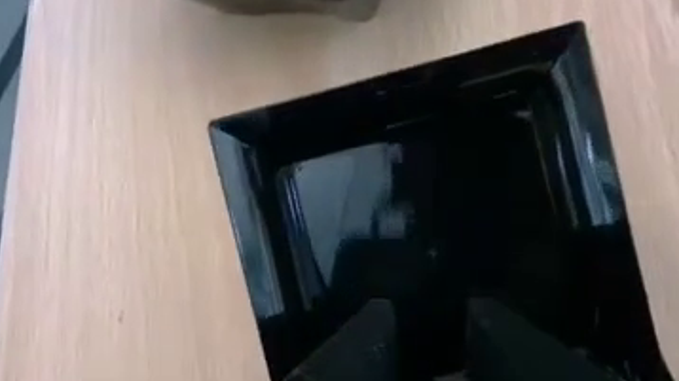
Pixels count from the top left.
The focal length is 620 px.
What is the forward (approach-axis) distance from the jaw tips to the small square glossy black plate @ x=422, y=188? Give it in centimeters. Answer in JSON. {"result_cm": 3.0}
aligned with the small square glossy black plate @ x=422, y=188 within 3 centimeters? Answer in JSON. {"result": true}
